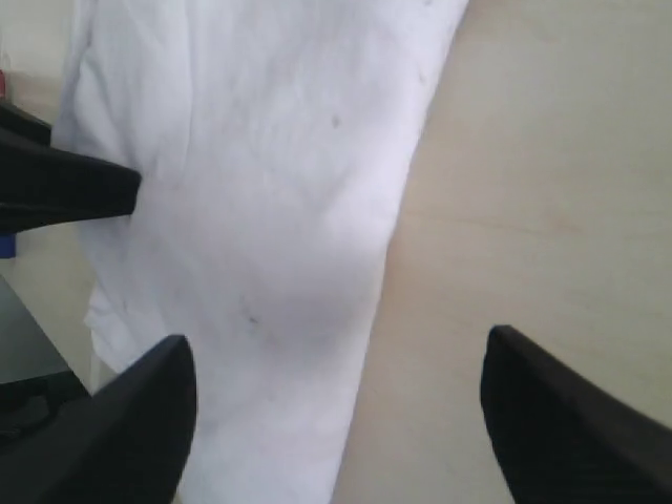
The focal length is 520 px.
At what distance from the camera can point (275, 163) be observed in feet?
0.640

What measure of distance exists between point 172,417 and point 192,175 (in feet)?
0.452

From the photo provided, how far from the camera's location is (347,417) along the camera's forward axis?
0.696 feet

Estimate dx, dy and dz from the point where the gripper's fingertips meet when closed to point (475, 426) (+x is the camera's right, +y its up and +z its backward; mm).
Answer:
(45, -31, -52)

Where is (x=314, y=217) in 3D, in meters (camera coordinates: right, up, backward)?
(-0.007, 0.005, -0.187)

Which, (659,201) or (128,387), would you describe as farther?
(659,201)

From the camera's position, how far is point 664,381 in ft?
0.435

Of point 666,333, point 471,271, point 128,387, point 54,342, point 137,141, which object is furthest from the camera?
point 54,342

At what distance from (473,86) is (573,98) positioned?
34mm

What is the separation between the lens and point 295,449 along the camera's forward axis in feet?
0.706

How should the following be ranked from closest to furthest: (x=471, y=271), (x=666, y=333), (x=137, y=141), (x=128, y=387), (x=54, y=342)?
1. (x=128, y=387)
2. (x=666, y=333)
3. (x=471, y=271)
4. (x=137, y=141)
5. (x=54, y=342)

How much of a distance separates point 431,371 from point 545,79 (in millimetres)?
104

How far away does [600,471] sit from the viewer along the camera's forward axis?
72 millimetres

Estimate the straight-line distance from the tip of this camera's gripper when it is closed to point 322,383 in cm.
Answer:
9.0

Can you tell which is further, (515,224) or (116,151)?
(116,151)

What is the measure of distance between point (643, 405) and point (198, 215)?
0.563 feet

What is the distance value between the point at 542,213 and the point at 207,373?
0.513 ft

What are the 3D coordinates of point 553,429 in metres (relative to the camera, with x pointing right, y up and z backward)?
(0.036, -0.033, -0.086)

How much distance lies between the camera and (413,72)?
6.63 inches

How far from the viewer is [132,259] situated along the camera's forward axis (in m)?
0.259

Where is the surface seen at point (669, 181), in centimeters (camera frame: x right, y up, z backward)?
(8.5, 1.3, -13.2)

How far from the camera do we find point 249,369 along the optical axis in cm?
21.7

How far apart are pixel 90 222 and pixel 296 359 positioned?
5.59 inches

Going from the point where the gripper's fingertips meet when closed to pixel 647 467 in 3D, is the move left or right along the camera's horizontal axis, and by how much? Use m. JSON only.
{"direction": "right", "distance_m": 0.038}

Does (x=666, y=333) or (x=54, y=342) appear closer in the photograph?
(x=666, y=333)

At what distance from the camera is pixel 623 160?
0.458ft

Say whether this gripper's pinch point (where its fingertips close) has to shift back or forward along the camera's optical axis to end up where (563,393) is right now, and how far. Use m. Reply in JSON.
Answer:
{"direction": "back", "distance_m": 0.032}
